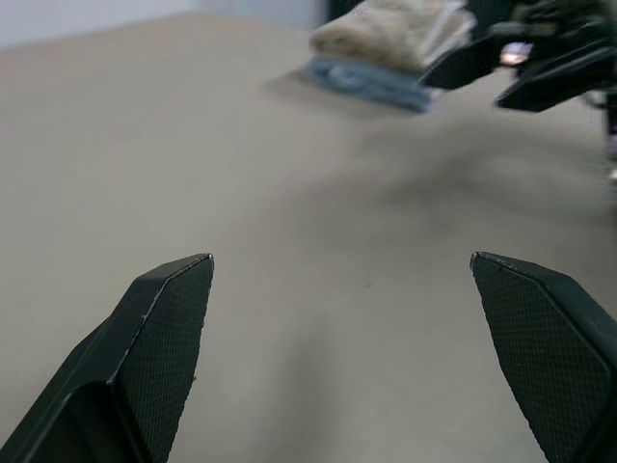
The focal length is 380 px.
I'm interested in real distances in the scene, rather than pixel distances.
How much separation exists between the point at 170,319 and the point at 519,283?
73 mm

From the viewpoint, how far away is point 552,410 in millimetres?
68

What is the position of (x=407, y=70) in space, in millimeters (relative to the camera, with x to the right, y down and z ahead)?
(109, -179, 415)

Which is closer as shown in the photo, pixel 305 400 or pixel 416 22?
pixel 305 400

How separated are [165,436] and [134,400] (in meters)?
0.014

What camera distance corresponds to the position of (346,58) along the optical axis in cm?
44.8

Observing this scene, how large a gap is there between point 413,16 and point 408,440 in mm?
435

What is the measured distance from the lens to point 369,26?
0.425 m

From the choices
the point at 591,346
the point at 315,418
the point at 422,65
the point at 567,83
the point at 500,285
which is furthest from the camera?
the point at 422,65

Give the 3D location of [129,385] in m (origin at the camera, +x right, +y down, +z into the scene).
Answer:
(-0.028, 0.024, 0.060)

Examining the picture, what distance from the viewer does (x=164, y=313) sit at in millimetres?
72

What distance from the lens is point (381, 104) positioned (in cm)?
44.5

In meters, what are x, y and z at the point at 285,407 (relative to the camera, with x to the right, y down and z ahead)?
(-0.009, 0.070, 0.153)

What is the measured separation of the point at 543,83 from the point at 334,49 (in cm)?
28.9

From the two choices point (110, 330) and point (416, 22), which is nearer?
point (110, 330)

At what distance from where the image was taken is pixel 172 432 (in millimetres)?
73

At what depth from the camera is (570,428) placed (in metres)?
0.064

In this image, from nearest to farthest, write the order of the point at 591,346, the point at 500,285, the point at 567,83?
1. the point at 591,346
2. the point at 500,285
3. the point at 567,83

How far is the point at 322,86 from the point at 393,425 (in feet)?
1.389

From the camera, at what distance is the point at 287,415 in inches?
5.91

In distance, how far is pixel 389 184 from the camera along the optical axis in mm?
294

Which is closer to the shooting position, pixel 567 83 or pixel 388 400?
pixel 388 400
